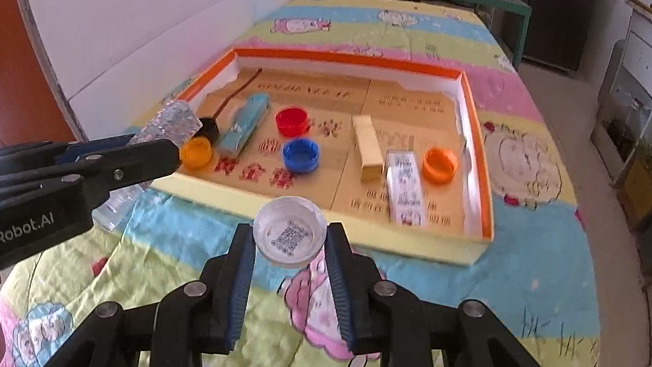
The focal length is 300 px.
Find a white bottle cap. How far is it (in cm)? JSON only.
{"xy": [291, 237], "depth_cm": 11.9}
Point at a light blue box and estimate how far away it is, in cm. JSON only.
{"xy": [245, 123], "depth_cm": 28.2}
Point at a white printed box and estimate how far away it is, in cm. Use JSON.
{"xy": [405, 188], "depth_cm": 20.7}
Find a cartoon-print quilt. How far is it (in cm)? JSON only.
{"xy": [537, 253], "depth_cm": 15.9}
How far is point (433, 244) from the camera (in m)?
0.16
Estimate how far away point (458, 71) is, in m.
0.29
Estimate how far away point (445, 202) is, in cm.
20.7
